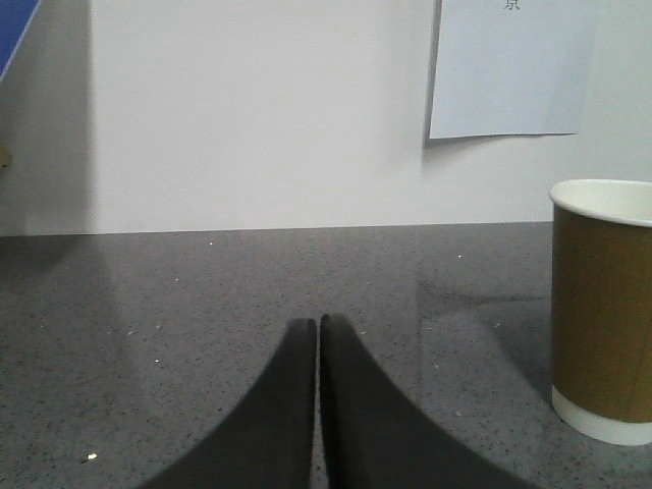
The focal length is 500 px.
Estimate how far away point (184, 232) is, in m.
0.652
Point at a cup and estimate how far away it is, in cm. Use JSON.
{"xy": [603, 216], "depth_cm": 25.4}
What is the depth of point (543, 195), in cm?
65.2
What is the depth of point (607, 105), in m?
0.609
